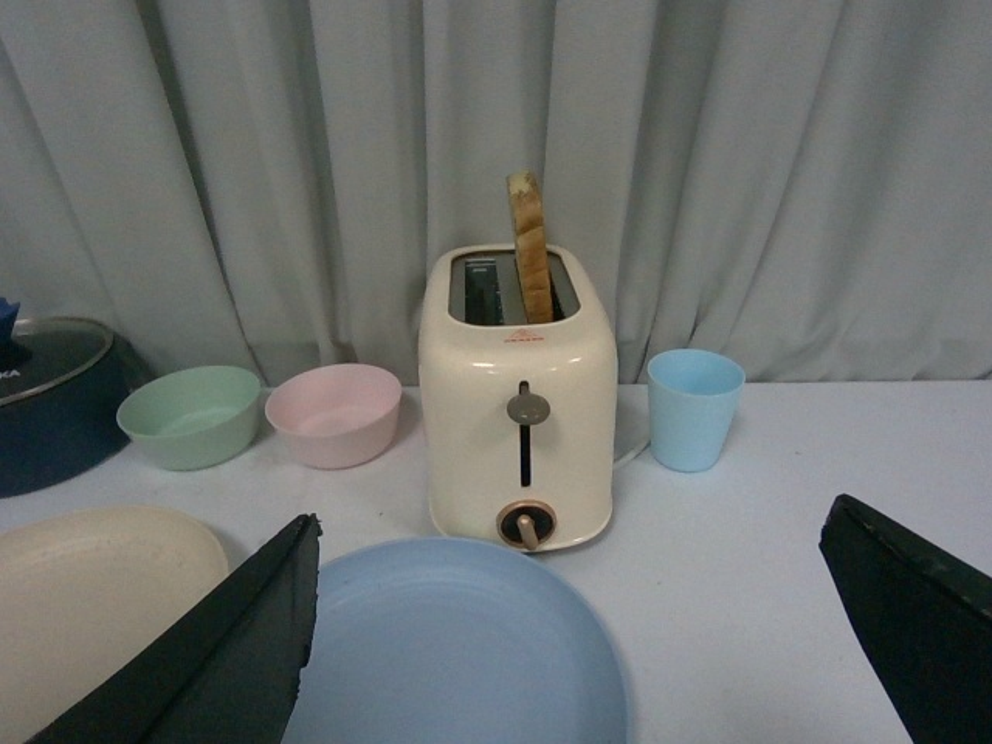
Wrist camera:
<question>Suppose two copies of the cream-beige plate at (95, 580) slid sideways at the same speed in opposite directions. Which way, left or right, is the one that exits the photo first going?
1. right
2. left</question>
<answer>2</answer>
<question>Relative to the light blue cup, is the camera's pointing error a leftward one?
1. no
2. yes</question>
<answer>2</answer>
